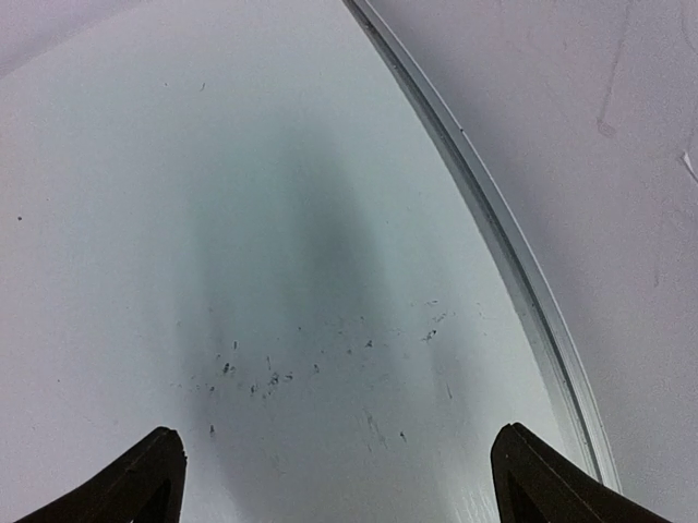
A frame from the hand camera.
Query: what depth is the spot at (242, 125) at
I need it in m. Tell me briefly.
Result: In camera coordinates, the spot at (242, 125) has a depth of 0.238m.
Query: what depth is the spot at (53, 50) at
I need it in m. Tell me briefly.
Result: In camera coordinates, the spot at (53, 50) has a depth of 0.307m.
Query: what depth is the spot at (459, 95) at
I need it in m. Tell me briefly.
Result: In camera coordinates, the spot at (459, 95) has a depth of 0.234m.
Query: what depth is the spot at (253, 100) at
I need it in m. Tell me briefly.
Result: In camera coordinates, the spot at (253, 100) has a depth of 0.247m.
